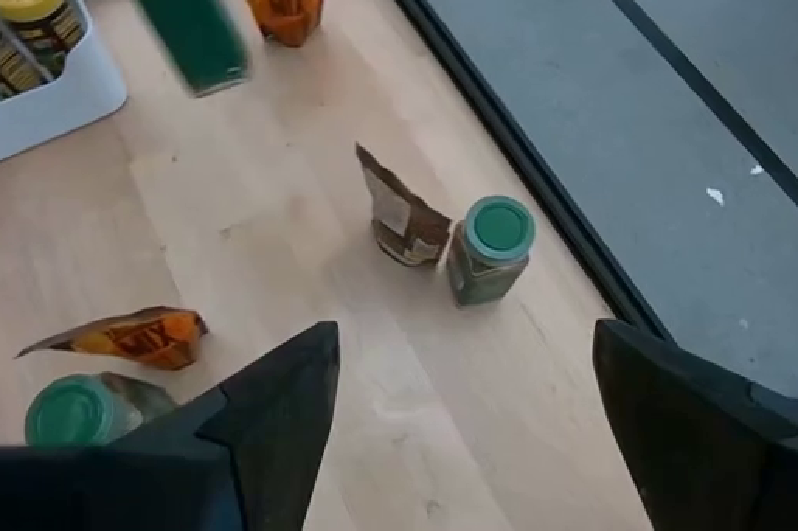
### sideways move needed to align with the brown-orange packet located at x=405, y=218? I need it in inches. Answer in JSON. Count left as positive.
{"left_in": 0.7}

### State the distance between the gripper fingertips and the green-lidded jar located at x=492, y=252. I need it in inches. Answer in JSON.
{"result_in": 8.1}

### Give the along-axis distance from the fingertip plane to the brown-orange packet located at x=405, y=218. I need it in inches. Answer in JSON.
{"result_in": 9.5}

